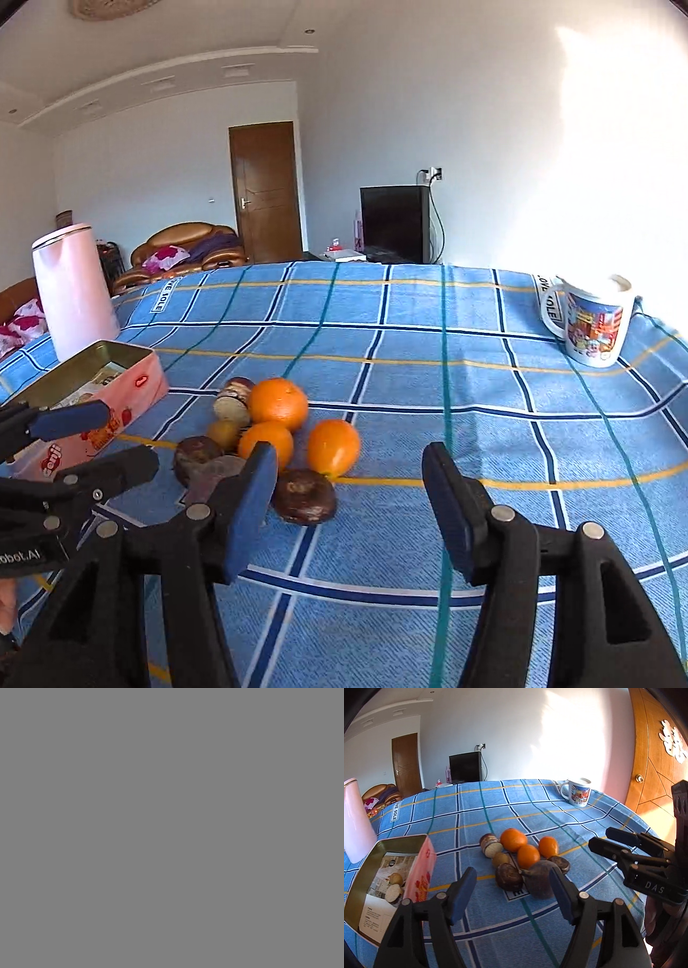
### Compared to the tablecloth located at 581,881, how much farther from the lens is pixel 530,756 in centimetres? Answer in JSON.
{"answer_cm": 97.0}

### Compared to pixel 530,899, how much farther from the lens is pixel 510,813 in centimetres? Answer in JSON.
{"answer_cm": 20.1}

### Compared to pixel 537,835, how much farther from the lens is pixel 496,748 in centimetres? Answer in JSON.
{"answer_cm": 105.2}

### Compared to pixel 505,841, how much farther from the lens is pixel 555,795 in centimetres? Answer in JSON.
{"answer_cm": 25.2}

